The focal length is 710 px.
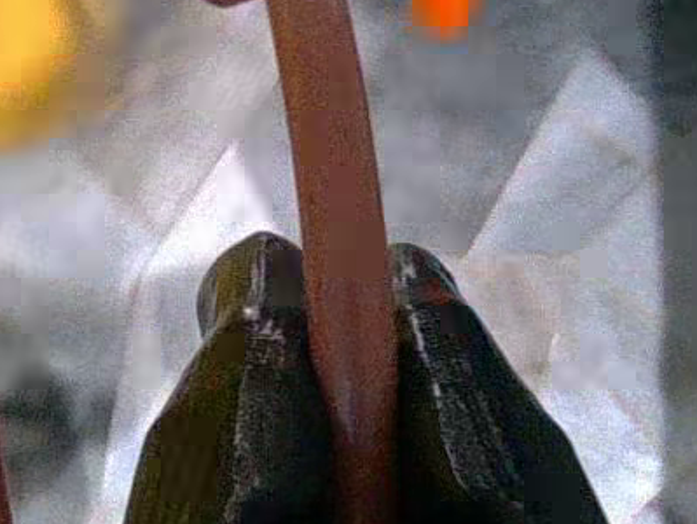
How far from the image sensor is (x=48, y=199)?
78.5cm

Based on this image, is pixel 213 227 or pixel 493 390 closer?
pixel 493 390

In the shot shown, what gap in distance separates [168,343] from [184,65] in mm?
342

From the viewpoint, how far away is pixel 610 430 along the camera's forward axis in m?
0.758

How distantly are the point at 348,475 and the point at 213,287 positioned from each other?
0.026 m

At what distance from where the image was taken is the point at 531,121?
855 mm

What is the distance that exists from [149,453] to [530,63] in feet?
2.927

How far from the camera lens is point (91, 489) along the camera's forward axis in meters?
0.700

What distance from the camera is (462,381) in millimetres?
66

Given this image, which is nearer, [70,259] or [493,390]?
[493,390]

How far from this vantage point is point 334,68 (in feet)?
0.225

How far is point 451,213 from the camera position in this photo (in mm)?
809

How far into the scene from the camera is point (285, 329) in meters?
0.070

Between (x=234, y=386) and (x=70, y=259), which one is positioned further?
(x=70, y=259)

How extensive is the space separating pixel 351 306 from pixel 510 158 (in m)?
0.802

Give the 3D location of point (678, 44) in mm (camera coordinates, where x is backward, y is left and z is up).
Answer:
(-918, -411, 273)

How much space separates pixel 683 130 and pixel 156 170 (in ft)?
2.070

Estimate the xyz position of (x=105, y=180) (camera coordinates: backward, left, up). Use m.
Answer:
(-0.795, 0.284, 0.095)

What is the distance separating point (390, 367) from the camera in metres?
0.069

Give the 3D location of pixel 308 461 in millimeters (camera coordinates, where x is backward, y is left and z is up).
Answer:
(-61, 4, -17)

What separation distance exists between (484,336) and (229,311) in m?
0.026
